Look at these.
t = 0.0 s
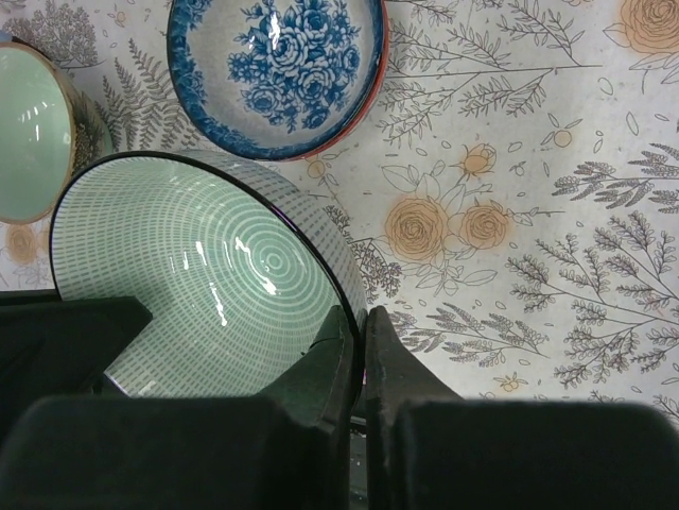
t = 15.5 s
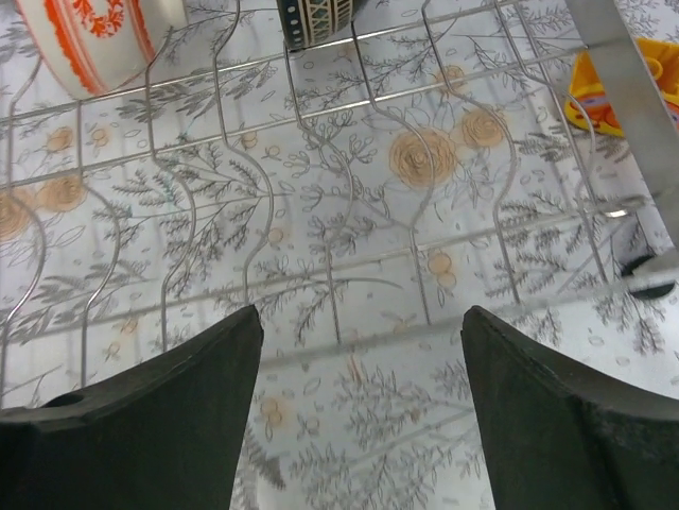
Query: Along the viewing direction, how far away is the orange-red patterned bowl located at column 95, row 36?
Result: Around 0.201 m.
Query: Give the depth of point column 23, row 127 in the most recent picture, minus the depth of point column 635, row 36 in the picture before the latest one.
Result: 0.082 m.
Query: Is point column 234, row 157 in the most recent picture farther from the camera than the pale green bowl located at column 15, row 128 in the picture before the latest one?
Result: Nope.
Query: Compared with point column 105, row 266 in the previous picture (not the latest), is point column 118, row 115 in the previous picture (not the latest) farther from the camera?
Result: Yep.
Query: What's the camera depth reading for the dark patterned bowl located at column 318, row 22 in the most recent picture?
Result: Around 0.247 m.
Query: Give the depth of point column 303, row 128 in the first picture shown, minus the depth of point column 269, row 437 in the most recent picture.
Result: 0.038 m.
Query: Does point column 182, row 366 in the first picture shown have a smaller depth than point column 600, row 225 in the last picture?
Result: Yep.
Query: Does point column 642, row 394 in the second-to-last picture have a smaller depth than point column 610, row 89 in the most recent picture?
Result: Nope.
